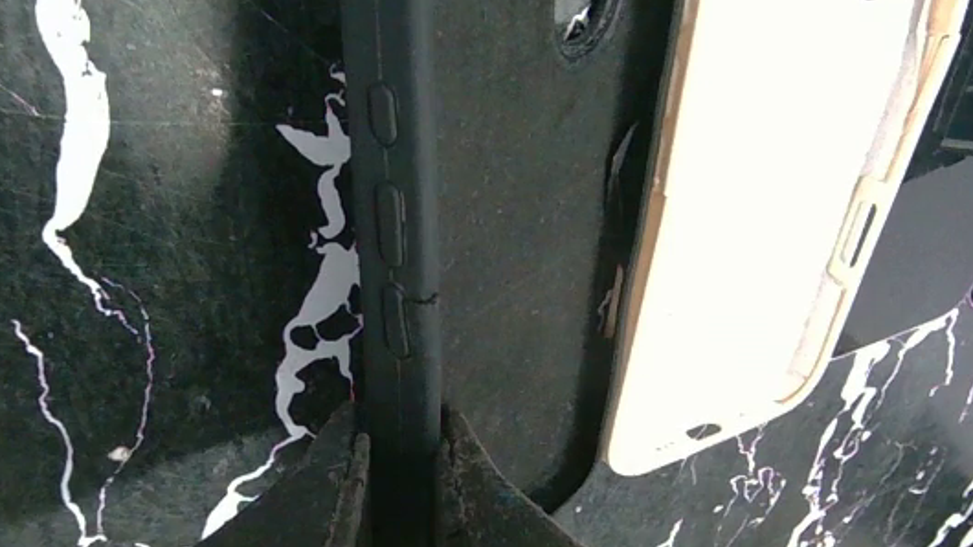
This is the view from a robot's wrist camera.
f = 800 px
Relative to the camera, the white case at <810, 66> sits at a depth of 161 millimeters.
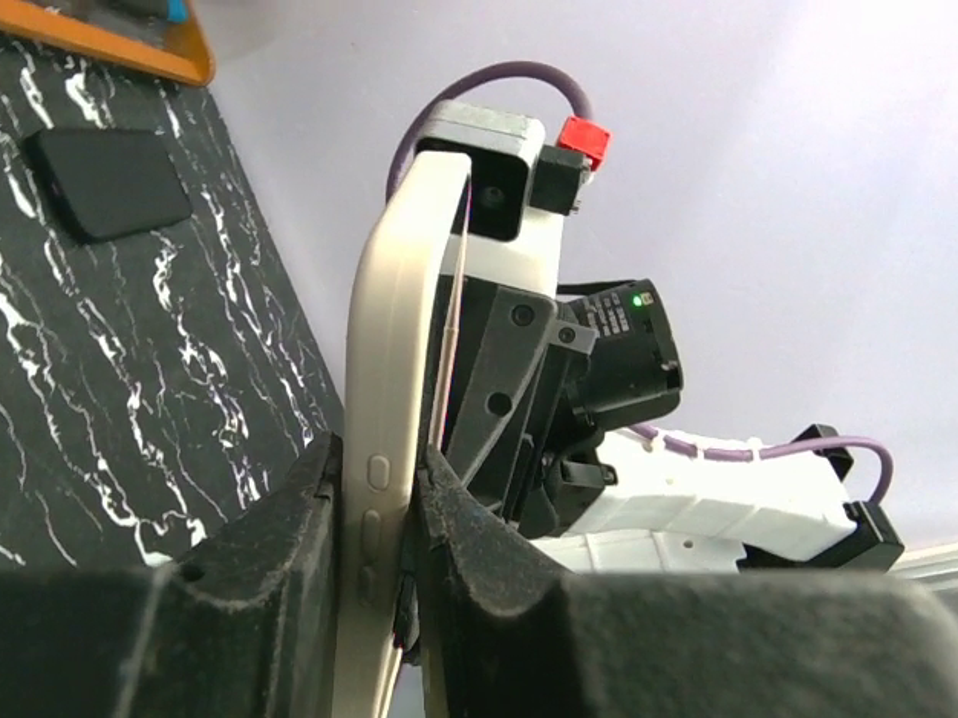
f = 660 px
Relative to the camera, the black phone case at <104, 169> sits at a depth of 463 millimeters.
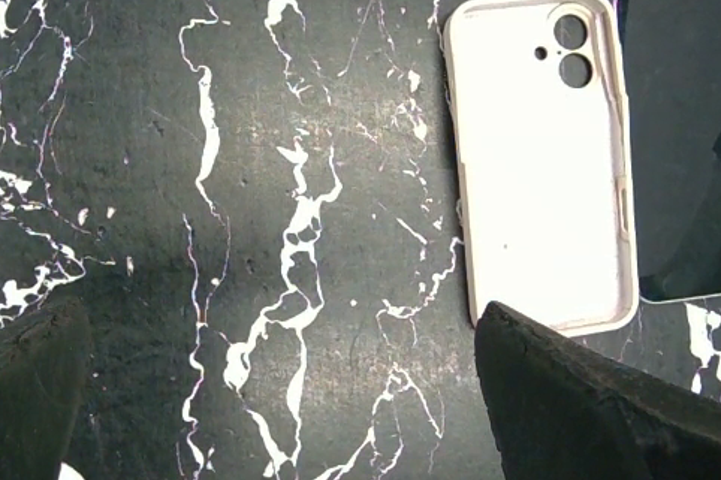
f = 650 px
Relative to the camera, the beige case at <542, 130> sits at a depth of 287 millimeters.
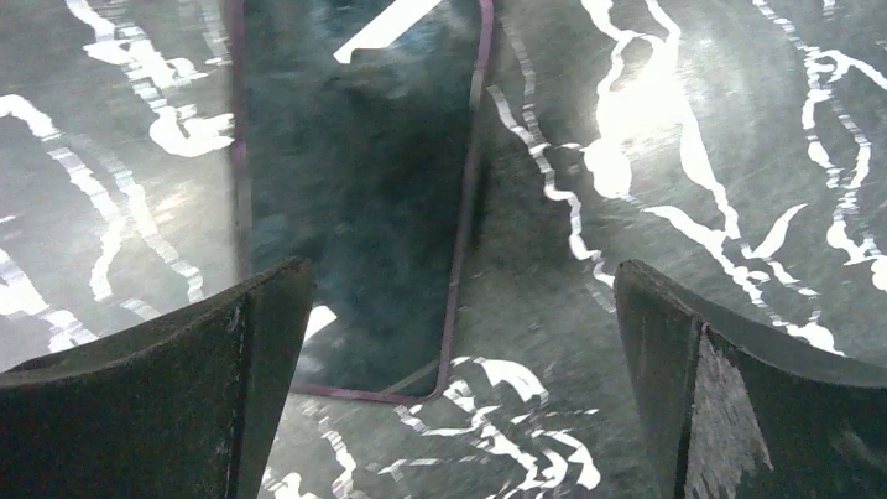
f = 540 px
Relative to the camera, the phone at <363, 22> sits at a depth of 159 millimeters.
